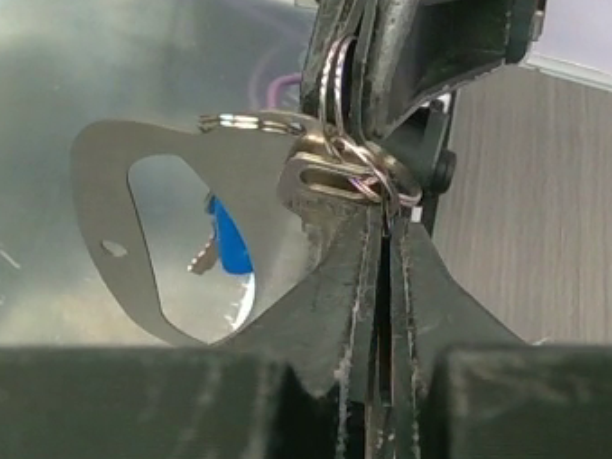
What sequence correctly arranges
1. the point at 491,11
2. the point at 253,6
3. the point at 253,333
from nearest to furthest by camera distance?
the point at 253,333 → the point at 491,11 → the point at 253,6

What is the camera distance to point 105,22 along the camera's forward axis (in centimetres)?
70.7

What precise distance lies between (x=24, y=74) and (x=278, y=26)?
24.5cm

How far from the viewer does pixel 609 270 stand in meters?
0.617

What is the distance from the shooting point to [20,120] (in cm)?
64.1

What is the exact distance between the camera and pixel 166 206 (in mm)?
611

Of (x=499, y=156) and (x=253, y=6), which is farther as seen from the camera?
(x=253, y=6)

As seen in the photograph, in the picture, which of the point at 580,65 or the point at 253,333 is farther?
the point at 580,65

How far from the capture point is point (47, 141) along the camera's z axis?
63.2 cm

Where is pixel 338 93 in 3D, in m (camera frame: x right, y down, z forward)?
(0.007, -0.028, 0.142)

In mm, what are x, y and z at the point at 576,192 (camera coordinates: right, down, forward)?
(261, -35, 658)

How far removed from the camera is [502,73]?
728mm

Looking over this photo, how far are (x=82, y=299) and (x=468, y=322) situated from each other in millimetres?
513

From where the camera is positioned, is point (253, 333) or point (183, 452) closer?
point (183, 452)

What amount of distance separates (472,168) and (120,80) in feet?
1.116

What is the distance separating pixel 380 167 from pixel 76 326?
45.3 centimetres

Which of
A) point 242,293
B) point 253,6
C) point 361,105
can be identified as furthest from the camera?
point 253,6

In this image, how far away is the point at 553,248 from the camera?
0.624m

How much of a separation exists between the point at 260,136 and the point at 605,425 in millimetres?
133

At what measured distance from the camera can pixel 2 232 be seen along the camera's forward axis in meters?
0.587

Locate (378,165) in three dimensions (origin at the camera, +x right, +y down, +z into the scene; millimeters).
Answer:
(15, -13, 147)

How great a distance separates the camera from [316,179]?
15.1 cm

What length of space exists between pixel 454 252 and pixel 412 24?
0.481m
